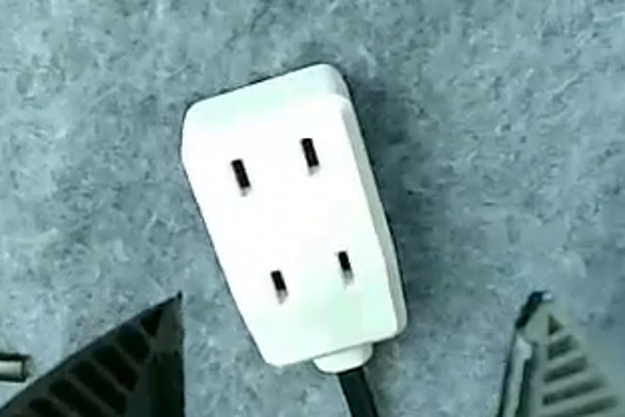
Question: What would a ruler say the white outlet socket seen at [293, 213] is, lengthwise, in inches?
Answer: 2.2 inches

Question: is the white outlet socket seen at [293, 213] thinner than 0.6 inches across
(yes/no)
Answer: no

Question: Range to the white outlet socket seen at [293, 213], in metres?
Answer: 0.151 metres

